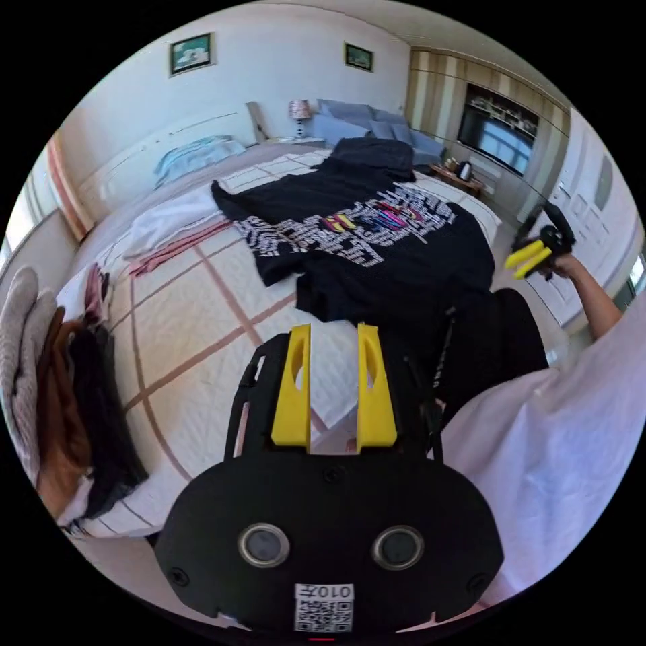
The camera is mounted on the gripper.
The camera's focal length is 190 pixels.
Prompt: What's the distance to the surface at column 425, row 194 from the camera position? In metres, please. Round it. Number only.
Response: 0.41

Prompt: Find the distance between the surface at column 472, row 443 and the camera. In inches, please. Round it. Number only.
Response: 6

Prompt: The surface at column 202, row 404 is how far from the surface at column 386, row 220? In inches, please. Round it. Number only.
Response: 17

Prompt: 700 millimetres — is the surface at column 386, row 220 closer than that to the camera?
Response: yes

